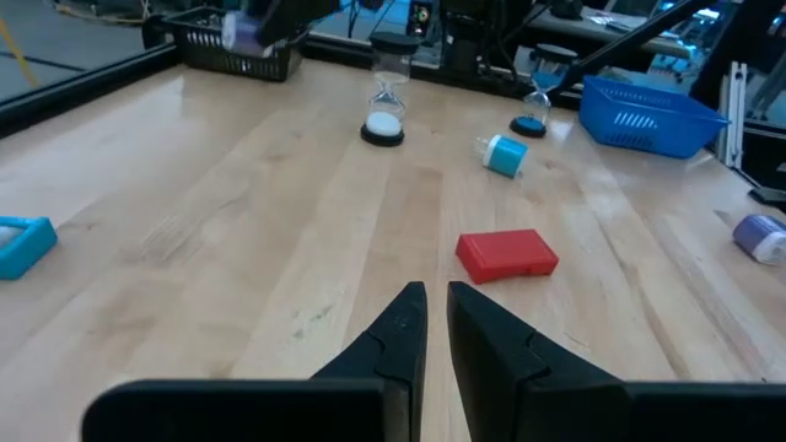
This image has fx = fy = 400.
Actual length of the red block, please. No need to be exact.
64 millimetres
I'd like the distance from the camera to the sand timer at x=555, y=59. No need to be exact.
445 millimetres
